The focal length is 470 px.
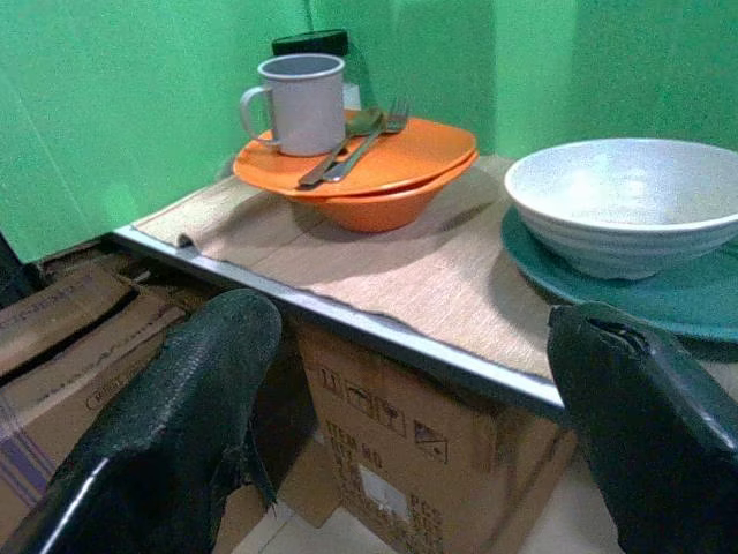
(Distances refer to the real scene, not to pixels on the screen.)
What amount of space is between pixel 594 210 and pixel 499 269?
0.291 feet

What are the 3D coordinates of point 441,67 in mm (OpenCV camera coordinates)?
(76, -232, 520)

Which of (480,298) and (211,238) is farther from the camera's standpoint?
(211,238)

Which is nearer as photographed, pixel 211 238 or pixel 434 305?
pixel 434 305

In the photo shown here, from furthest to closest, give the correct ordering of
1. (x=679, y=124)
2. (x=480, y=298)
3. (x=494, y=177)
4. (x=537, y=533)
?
1. (x=537, y=533)
2. (x=494, y=177)
3. (x=679, y=124)
4. (x=480, y=298)

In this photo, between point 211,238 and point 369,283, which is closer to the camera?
point 369,283

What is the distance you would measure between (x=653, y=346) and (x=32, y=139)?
529mm

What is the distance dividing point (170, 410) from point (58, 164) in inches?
19.65

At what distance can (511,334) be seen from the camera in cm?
29.1

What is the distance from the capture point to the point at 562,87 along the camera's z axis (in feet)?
1.50

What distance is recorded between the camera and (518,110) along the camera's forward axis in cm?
49.4

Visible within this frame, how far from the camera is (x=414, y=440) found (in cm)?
56.9

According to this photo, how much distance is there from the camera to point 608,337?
79 mm

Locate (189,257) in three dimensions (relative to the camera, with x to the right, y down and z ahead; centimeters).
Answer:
(-16.7, -1.7, 42.9)

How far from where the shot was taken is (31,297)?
688 mm

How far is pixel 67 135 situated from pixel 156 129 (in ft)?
0.28

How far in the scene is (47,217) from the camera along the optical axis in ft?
1.51

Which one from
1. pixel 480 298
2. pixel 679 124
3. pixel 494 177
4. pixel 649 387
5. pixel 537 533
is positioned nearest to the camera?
pixel 649 387

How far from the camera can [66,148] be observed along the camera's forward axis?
0.46 m

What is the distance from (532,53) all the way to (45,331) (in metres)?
0.69

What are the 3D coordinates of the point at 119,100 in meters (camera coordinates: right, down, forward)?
(-0.257, -0.178, 0.474)

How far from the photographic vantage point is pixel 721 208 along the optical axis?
0.990ft

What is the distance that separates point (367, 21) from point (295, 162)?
0.761ft
